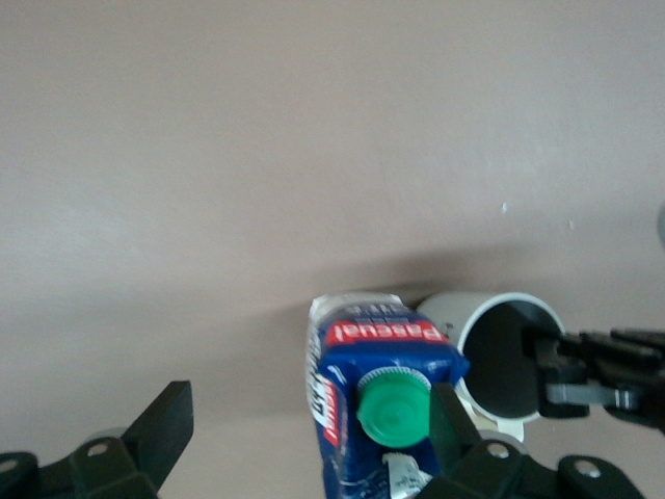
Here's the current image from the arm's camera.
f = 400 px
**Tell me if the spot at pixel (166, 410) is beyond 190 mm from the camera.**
Nope.

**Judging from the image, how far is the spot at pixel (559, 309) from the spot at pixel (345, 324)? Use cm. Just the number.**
24.9

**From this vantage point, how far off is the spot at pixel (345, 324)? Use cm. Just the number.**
20.1

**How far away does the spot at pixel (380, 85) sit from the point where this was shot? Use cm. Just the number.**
34.0

